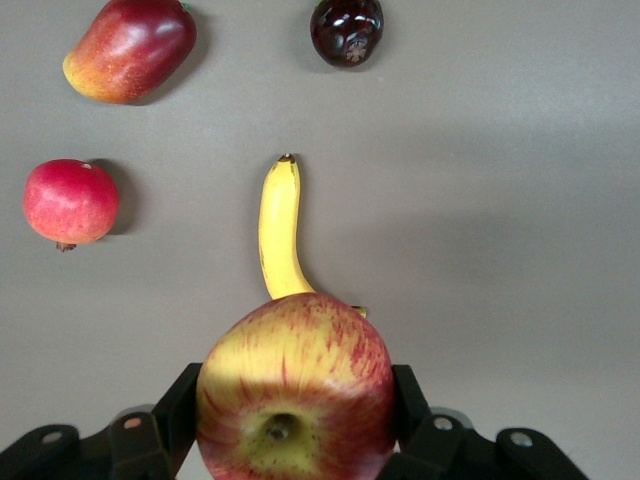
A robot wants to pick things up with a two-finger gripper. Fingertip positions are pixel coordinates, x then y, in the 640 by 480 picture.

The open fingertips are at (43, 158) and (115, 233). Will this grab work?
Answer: Yes

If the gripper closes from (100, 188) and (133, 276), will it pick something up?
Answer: No

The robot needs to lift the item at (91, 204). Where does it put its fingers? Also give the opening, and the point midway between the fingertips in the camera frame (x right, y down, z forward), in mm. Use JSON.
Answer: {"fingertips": [[55, 154], [96, 245]], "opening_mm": 90, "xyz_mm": [-232, -40, 361]}

